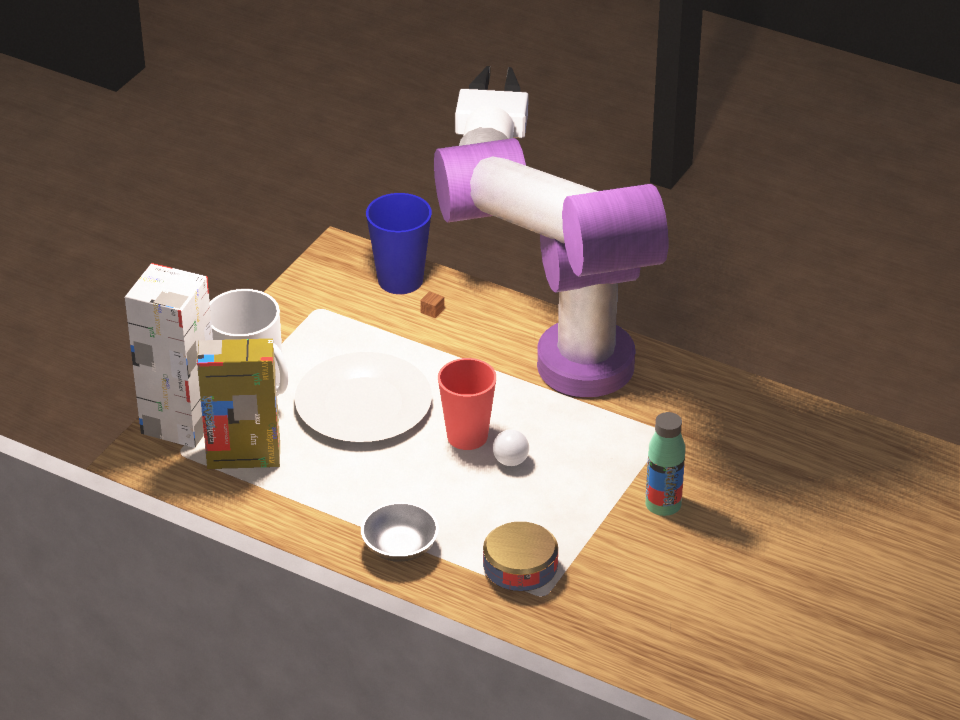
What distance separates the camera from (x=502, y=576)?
2.786 m

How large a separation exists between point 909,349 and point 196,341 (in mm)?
1733

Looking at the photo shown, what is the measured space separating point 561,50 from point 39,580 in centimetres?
259.7

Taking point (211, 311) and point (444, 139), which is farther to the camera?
point (444, 139)

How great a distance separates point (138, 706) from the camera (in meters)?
2.657

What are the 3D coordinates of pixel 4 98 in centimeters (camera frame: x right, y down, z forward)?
(-92.6, -50.9, 485.6)

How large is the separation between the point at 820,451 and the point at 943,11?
2.050 metres

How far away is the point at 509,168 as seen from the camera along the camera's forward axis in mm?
3017

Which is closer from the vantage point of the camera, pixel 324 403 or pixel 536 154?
pixel 324 403

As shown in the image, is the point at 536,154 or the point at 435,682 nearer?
the point at 435,682

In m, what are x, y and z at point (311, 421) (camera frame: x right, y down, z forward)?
(-0.203, 0.074, 2.999)

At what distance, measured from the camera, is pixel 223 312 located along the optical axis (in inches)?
119.75

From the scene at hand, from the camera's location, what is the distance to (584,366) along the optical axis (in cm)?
304.4

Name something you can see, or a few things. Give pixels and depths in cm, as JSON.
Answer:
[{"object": "box", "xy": [239, 403], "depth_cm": 288.9}, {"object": "can", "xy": [520, 556], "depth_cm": 279.3}]

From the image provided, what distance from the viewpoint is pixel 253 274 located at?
4.433 m

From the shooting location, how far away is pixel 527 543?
280.8cm

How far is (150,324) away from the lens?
2878 millimetres

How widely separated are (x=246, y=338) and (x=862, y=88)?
2229 millimetres
